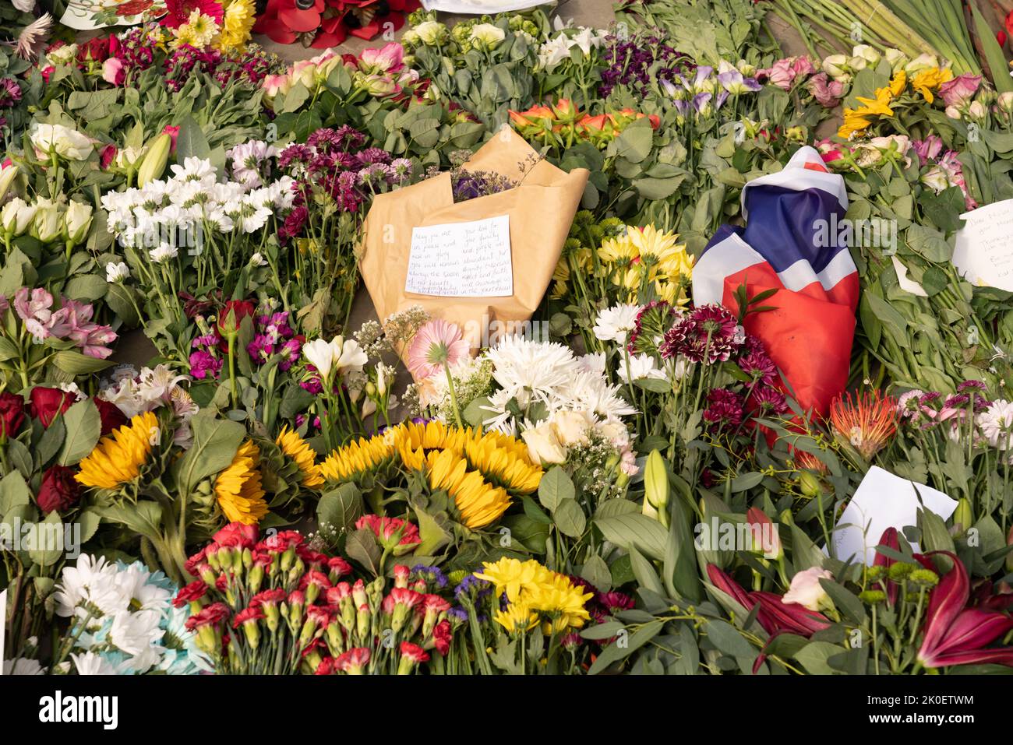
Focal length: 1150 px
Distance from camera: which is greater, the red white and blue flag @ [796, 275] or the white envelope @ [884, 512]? The red white and blue flag
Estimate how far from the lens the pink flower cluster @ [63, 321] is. 4.8 ft
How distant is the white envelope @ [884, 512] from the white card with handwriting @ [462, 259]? 2.2 ft
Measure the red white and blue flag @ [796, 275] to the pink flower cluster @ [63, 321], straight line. 3.2 ft
